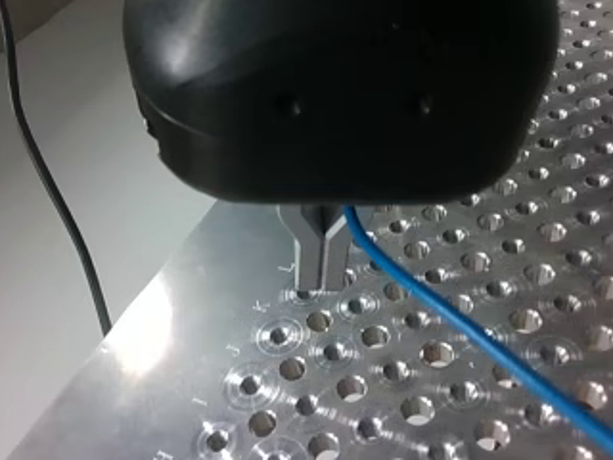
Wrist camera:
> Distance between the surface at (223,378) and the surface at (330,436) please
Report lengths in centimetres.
4.1
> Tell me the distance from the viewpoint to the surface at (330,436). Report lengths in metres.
0.166
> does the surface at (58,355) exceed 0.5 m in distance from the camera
yes
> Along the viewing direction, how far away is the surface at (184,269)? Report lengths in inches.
8.9
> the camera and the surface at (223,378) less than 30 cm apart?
yes
